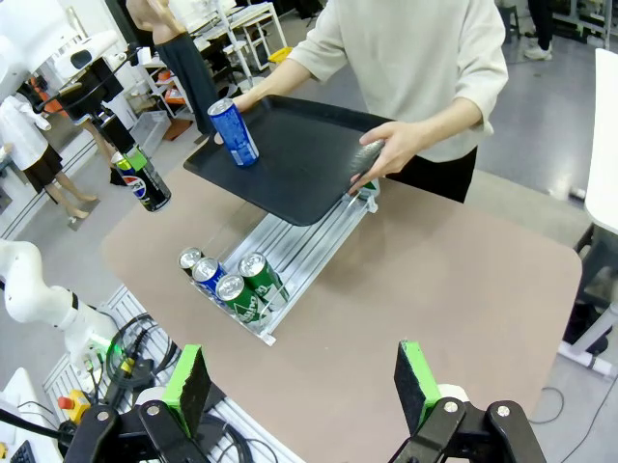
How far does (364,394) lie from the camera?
53.3cm

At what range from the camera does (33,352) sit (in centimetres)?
200.9

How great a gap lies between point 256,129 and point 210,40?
2780 mm

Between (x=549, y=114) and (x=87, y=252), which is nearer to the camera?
(x=549, y=114)

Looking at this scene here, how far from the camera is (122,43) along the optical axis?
3304 millimetres

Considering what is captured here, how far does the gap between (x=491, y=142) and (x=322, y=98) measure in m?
1.49

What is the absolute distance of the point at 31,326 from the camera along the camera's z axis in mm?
2198

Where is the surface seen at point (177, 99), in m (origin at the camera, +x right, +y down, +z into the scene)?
(-1.269, -1.331, 3.009)

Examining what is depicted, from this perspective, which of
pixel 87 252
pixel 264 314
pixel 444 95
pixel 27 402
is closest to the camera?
pixel 264 314

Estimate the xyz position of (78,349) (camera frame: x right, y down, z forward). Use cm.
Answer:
(-66.2, 31.9, 81.4)

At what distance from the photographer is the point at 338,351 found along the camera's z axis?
594 mm

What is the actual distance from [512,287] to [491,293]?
4.3 cm

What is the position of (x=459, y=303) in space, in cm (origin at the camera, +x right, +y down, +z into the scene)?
(26.8, 11.6, 58.1)

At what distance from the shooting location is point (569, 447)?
0.93 meters

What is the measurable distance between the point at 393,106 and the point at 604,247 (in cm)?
103.4

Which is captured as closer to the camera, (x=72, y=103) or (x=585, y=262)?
(x=72, y=103)

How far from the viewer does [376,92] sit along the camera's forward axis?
78.4cm

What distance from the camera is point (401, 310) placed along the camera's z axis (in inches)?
23.98

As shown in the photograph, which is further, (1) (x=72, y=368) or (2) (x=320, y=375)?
(1) (x=72, y=368)

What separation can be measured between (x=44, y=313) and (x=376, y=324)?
2.579ft

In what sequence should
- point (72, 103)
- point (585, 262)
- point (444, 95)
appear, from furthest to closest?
point (585, 262) > point (444, 95) > point (72, 103)

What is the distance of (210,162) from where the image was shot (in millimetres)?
744

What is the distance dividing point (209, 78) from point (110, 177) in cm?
163.0
